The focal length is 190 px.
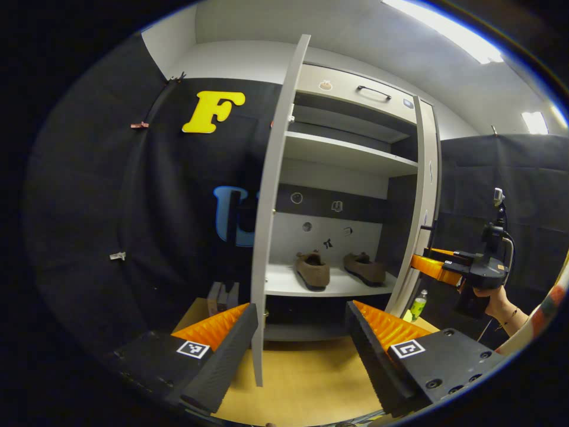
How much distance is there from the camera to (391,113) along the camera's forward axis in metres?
0.47

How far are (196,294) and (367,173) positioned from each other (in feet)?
3.68

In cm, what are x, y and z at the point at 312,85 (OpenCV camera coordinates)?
(7.6, -45.7, 46.4)

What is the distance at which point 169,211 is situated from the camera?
829 millimetres

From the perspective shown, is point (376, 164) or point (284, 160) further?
point (284, 160)

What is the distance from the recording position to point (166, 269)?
84.1cm

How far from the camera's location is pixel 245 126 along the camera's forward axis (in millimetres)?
871

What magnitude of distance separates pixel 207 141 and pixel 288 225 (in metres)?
0.62

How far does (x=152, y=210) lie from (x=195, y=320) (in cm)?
62.4

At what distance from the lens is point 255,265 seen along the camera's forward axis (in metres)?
0.20

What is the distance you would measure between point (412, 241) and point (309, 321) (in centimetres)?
45.0

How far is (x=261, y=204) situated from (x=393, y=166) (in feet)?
1.88

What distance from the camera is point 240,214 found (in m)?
0.91

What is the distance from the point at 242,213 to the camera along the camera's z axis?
90.9 centimetres

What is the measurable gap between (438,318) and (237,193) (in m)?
1.39

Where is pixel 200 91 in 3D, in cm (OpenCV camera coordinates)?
(-49.7, -77.4, 77.7)

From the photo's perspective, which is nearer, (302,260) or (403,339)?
(403,339)

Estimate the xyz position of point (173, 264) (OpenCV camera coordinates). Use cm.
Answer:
(-59.9, 30.3, 85.3)

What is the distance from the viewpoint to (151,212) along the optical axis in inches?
31.44

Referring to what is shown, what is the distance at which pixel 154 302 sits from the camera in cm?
80.9

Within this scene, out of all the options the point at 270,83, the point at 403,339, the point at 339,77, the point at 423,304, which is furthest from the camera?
the point at 270,83

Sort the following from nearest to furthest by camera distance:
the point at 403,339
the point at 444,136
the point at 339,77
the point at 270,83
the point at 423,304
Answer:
the point at 403,339, the point at 339,77, the point at 423,304, the point at 270,83, the point at 444,136

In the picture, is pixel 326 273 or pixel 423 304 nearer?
pixel 326 273
